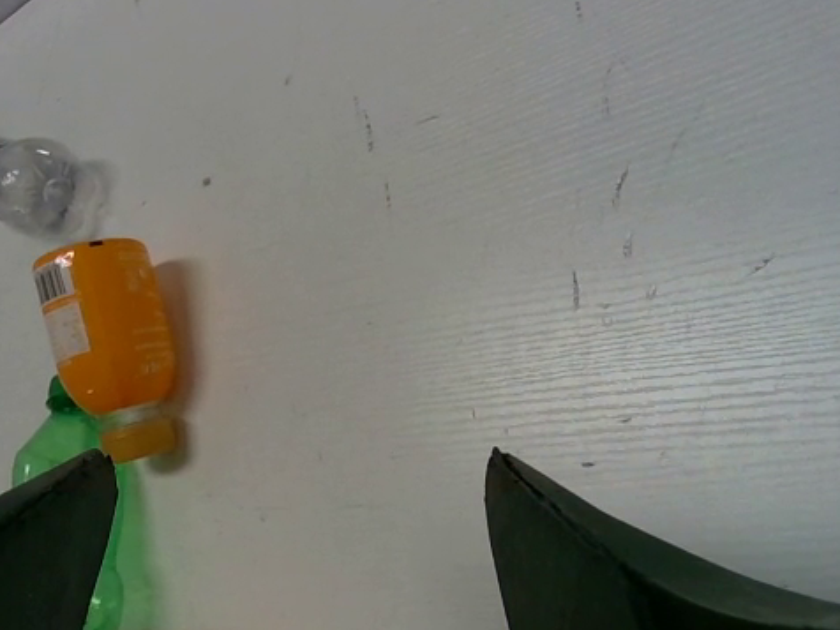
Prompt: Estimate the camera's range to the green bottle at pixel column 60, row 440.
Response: 41.2 cm

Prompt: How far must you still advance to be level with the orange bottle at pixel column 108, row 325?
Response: 17.1 cm

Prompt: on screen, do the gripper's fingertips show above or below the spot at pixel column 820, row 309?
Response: Below

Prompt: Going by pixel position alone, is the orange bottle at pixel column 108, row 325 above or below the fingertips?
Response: Above

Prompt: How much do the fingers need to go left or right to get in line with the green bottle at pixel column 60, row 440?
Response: Left by 15.5 cm

